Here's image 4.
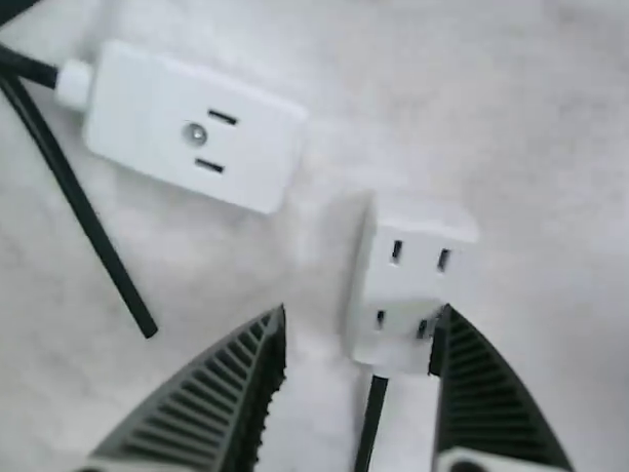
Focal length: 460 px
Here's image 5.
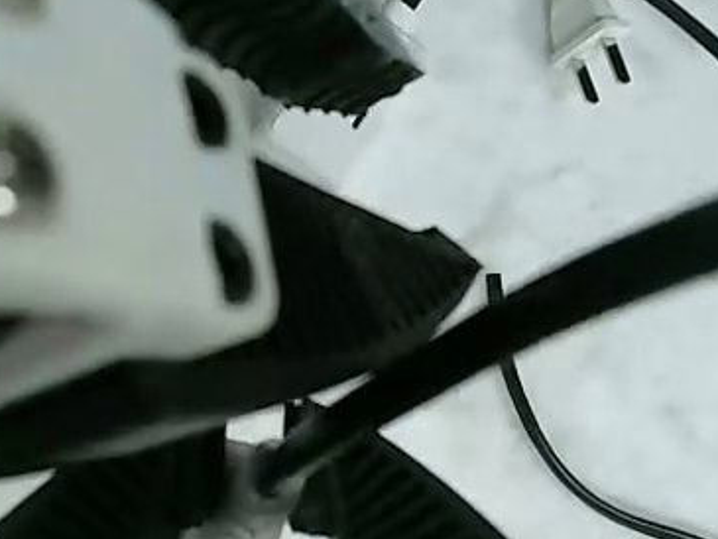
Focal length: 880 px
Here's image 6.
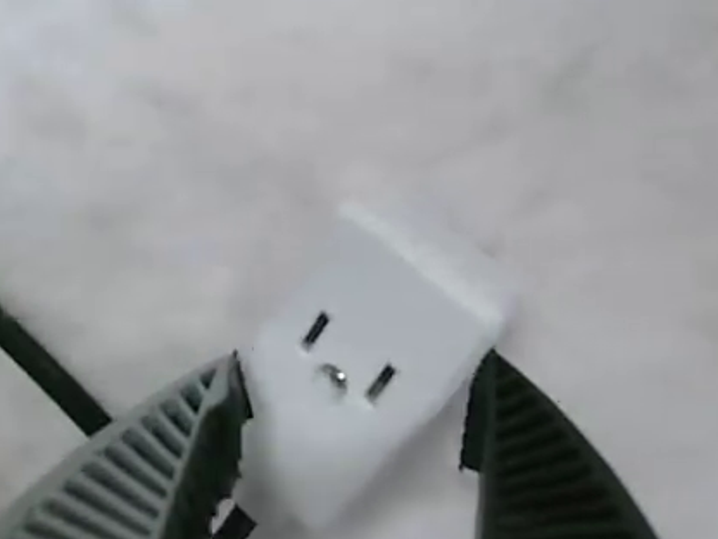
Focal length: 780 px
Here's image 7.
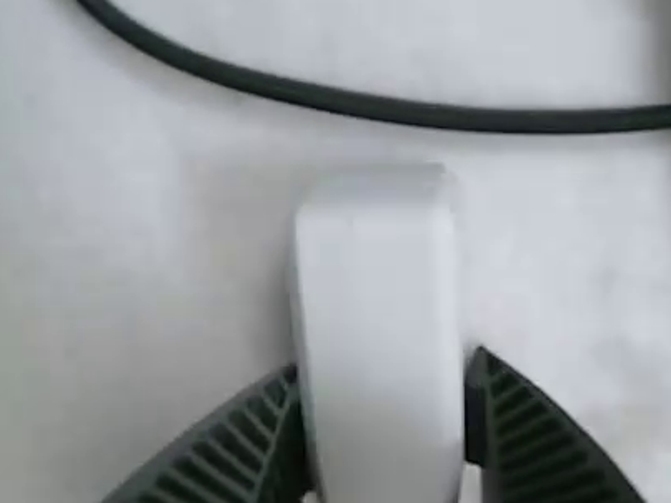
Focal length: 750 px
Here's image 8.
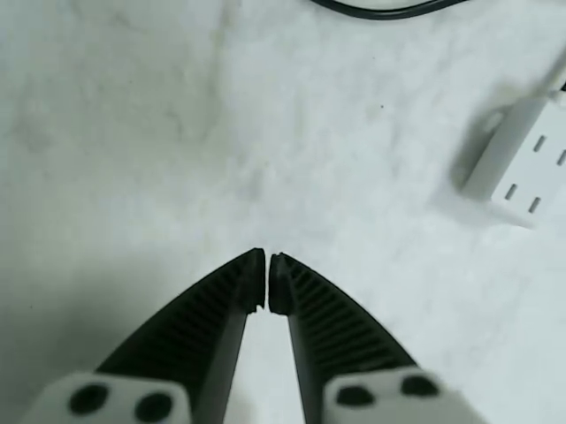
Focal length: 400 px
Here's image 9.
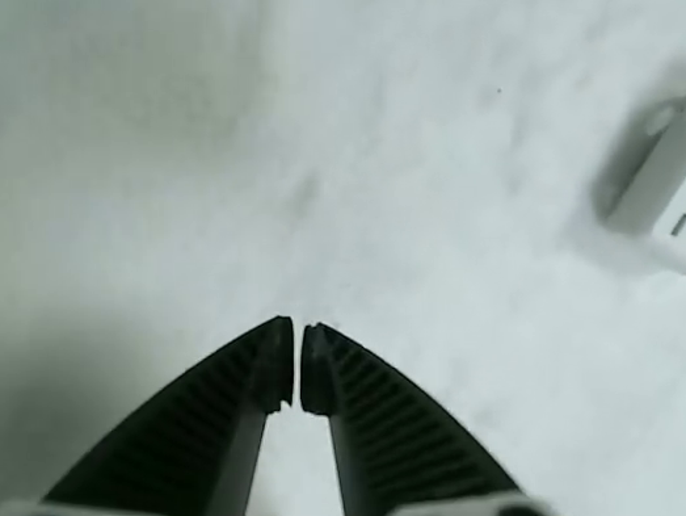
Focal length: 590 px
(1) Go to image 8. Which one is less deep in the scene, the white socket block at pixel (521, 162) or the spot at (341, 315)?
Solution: the spot at (341, 315)
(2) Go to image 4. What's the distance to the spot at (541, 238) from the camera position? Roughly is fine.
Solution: 6 inches
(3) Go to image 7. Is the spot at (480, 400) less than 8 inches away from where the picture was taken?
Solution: yep
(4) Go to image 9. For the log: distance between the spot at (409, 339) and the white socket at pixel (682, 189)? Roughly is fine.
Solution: 3 inches
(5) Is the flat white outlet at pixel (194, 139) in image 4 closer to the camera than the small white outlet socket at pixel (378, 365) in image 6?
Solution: yep
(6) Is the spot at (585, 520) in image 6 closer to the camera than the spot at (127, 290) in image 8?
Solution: yep
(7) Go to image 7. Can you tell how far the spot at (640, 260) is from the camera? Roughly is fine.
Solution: 4 inches
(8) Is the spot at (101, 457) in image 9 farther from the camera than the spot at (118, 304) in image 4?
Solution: nope
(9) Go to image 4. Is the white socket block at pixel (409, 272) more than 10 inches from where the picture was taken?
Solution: nope
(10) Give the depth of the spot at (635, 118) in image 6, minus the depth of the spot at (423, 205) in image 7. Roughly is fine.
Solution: 1 inch
